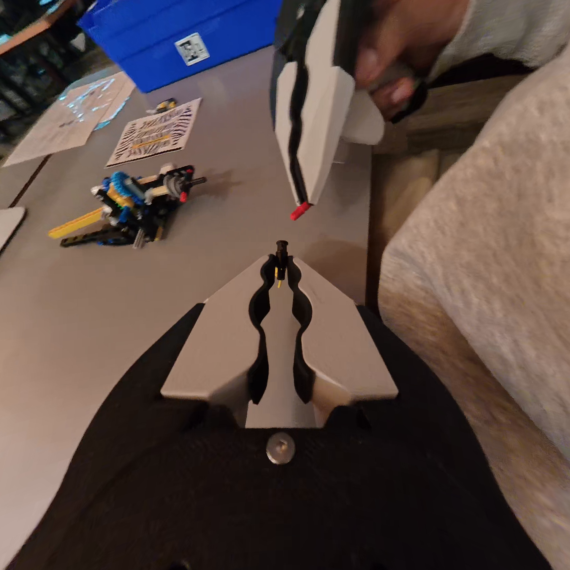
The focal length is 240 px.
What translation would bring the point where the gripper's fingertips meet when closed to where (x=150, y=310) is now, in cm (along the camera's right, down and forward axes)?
(-12.3, 3.8, 6.6)

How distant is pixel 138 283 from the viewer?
0.24 m

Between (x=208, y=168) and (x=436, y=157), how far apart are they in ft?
0.76

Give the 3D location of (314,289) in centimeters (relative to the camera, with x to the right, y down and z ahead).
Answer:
(1.3, 0.2, 10.6)

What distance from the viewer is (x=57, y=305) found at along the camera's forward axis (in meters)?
0.26

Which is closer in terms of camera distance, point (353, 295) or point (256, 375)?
point (256, 375)

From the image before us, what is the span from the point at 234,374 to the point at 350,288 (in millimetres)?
118

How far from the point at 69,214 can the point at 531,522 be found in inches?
19.75

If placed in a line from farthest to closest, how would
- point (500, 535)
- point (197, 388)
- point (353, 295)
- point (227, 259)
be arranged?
1. point (227, 259)
2. point (353, 295)
3. point (197, 388)
4. point (500, 535)

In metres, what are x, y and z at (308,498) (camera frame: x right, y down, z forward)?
(0.004, 0.039, 0.043)

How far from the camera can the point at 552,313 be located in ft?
0.24

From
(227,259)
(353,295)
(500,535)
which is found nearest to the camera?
(500,535)

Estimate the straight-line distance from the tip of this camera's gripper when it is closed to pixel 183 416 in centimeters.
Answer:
10.8

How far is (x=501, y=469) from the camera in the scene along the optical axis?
92 mm

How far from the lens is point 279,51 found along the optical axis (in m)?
0.17

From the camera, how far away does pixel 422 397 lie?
0.06 meters

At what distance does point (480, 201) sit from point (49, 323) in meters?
0.38

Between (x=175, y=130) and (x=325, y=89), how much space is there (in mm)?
304

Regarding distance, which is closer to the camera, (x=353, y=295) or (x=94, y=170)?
(x=353, y=295)

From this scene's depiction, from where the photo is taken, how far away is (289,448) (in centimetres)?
5.2

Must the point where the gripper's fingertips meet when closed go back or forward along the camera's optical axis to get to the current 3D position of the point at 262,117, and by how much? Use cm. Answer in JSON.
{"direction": "forward", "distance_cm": 13.5}

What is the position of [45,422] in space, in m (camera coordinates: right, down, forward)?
(-0.203, 0.117, 0.203)

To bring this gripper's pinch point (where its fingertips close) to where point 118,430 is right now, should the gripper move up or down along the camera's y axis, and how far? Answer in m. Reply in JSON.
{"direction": "down", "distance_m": 0.049}

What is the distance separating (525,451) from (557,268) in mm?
68

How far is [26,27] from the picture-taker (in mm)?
1432

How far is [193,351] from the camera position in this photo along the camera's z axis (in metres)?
0.08
